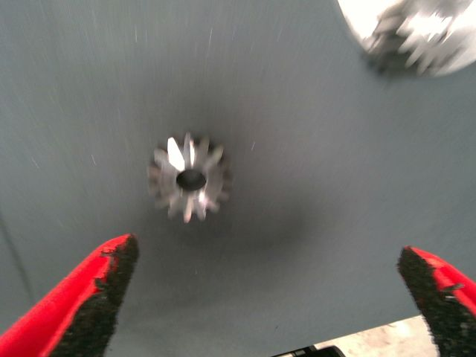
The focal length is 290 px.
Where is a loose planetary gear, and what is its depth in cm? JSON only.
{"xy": [190, 178], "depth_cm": 14.6}
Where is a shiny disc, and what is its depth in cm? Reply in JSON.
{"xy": [357, 19], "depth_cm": 15.7}
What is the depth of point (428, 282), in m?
0.08
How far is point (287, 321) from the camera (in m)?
0.22
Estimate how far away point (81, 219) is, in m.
0.16
